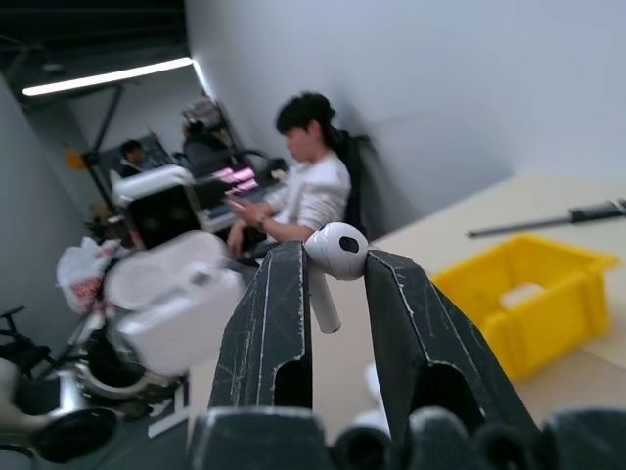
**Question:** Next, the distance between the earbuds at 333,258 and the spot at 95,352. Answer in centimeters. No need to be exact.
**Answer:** 31 cm.

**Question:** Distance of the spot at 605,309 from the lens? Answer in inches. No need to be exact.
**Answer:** 14 in.

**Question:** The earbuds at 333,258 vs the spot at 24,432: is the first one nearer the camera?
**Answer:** Yes.

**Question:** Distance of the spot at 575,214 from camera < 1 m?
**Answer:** Yes.

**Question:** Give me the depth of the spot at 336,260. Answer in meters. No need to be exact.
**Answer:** 0.10 m.

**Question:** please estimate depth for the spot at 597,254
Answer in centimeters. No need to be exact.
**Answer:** 36 cm.

